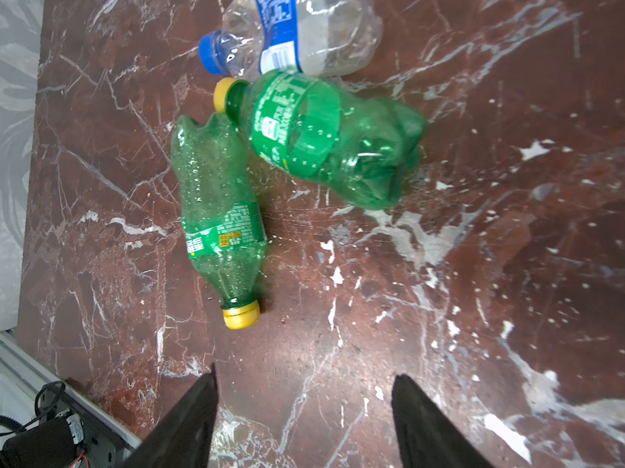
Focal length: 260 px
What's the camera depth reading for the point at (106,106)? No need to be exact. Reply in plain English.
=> It's 35 cm away.
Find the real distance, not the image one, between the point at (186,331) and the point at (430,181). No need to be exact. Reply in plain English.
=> About 26 cm apart.
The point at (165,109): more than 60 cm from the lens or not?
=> No
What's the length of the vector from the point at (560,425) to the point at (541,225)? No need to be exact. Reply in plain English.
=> Estimated: 10 cm.
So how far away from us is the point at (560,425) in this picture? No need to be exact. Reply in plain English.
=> I'd estimate 15 cm.
